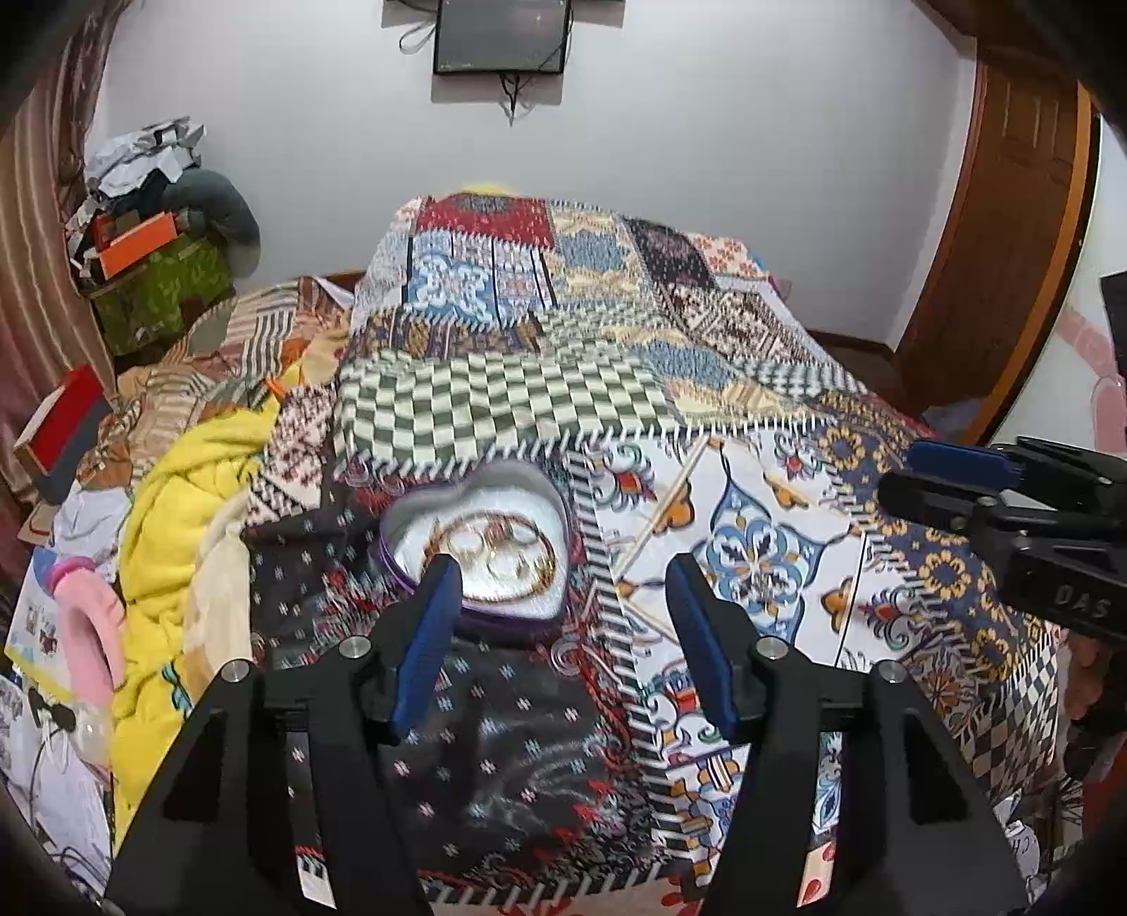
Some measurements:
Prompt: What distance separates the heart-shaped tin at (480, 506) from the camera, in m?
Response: 0.235 m.

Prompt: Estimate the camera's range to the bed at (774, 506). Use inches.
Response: 10.7 in.

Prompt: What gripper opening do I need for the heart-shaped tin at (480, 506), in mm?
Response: 96 mm.

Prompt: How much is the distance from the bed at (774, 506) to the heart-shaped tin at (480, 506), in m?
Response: 0.195 m.

